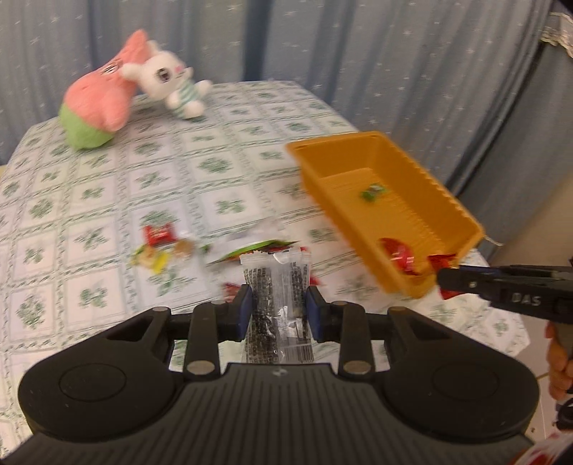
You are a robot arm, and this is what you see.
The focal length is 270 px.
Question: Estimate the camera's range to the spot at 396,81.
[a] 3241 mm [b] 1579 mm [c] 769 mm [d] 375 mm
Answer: c

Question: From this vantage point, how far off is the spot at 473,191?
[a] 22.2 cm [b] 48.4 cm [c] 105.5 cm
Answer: c

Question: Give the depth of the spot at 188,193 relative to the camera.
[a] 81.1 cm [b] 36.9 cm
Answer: b

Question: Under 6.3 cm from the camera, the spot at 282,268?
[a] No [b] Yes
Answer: a

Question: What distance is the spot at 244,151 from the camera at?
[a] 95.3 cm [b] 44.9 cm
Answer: b

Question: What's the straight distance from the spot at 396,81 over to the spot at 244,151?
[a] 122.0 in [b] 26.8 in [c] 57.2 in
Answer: b

